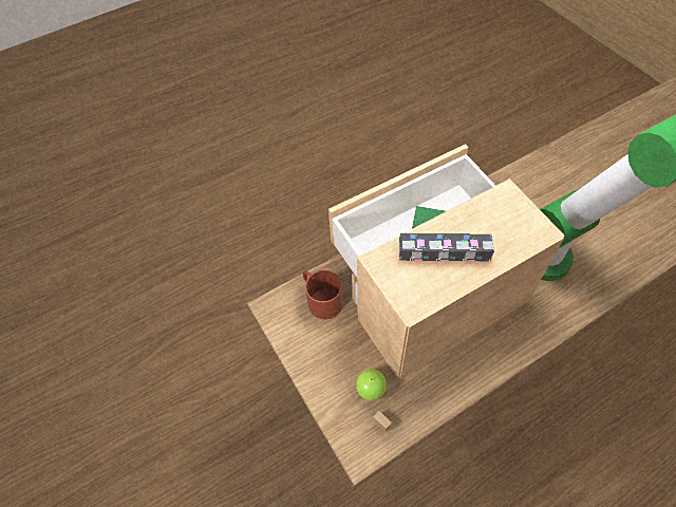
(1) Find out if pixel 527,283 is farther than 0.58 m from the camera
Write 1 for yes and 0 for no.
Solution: 1
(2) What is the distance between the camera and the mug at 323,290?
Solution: Around 1.43 m
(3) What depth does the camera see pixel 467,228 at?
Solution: Around 1.17 m
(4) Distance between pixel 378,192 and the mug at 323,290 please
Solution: Around 0.32 m
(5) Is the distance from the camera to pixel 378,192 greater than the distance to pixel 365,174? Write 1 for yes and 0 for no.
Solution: 0
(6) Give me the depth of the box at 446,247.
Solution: Around 1.10 m
